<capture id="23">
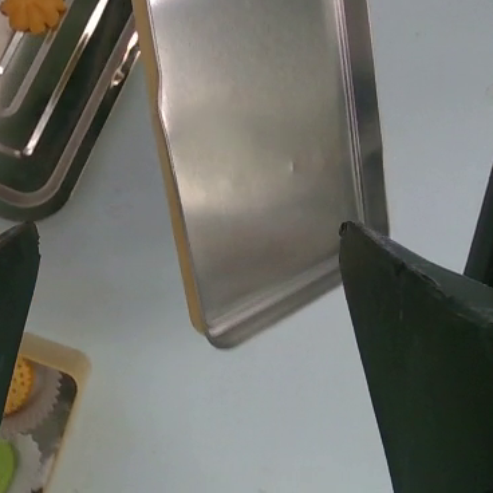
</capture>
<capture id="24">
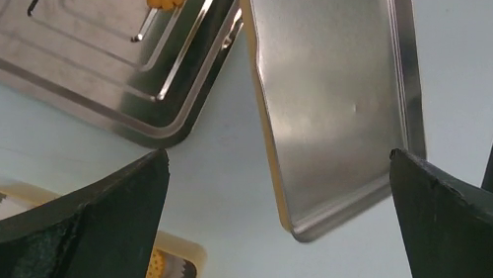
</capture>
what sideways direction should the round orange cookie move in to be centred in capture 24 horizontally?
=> right
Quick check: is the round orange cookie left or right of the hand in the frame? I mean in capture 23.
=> left
